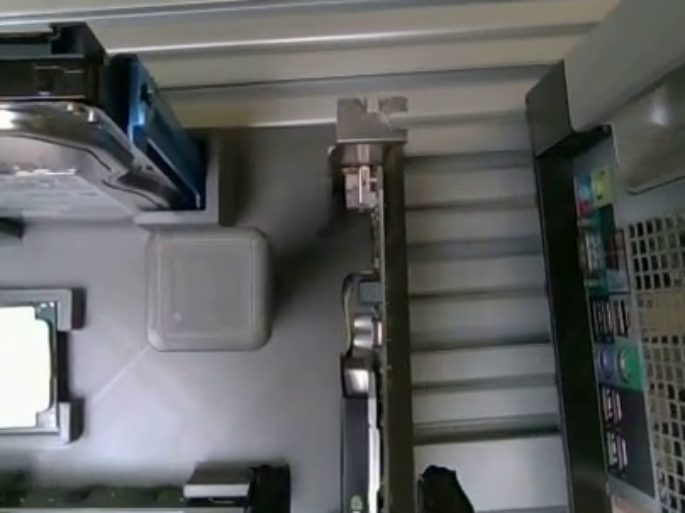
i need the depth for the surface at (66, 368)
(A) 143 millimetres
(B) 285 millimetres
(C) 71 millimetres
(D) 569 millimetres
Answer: B
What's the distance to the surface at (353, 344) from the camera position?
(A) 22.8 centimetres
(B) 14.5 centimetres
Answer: A
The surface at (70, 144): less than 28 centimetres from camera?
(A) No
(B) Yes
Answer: B
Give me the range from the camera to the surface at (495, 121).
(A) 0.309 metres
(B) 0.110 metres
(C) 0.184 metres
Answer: A
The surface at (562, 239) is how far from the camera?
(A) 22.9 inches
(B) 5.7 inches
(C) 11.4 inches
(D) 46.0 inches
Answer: C
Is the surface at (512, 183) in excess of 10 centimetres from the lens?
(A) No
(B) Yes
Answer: B
